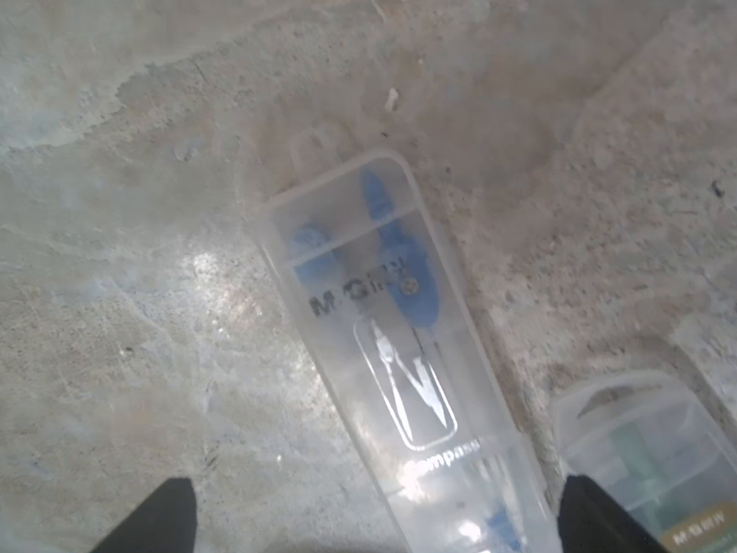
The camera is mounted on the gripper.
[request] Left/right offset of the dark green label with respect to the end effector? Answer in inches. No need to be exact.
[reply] 4 inches right
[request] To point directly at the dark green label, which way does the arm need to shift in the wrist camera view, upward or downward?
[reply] down
